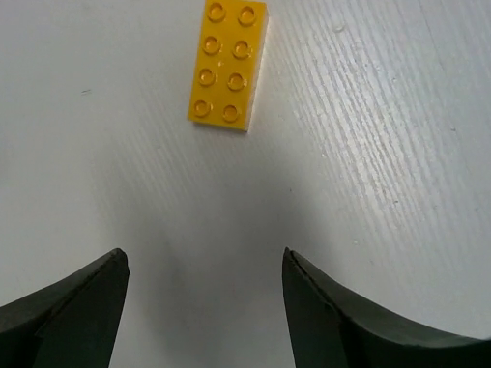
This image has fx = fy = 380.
how far in front of the tool tip is the orange-yellow brick @ [228, 64], along the approach
4.0 inches
Quick one: lateral offset from the jaws to the orange-yellow brick @ [228, 64]?
right by 0.4 inches
